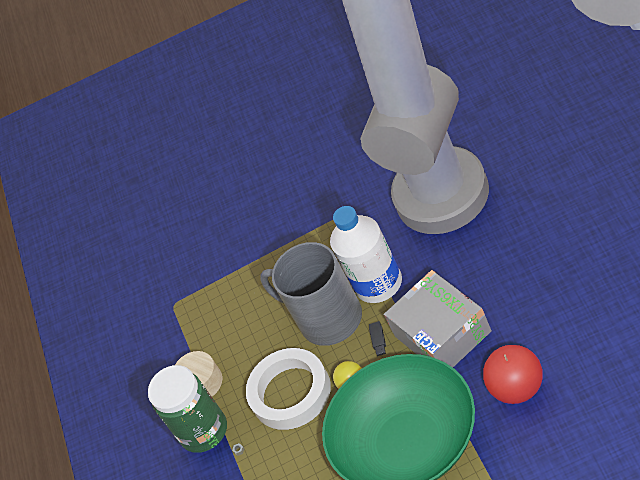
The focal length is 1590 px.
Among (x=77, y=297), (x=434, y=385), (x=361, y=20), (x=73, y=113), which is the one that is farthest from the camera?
(x=73, y=113)

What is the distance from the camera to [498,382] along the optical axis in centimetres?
191.7

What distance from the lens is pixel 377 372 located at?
200.6 cm

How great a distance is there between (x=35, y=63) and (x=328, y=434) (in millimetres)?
2240

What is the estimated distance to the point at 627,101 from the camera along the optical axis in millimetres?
2186

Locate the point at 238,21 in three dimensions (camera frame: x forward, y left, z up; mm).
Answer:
(2534, 130, 347)

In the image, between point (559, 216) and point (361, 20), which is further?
point (559, 216)

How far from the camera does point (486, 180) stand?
2.157 m

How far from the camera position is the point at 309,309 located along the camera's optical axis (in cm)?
203.4

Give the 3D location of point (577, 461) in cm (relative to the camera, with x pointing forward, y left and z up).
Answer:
(188.5, -30.5, -26.2)

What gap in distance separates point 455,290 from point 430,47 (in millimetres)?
493

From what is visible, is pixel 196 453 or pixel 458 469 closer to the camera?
pixel 458 469

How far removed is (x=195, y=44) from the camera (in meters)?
2.534

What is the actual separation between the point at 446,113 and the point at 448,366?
32.7cm

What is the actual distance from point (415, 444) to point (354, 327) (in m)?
0.204

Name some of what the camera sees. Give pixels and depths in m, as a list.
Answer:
- bottle (364,256): 2.039 m
- jar (187,408): 1.985 m

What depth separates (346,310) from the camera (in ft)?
6.784

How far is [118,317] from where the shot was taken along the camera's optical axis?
2.245 metres
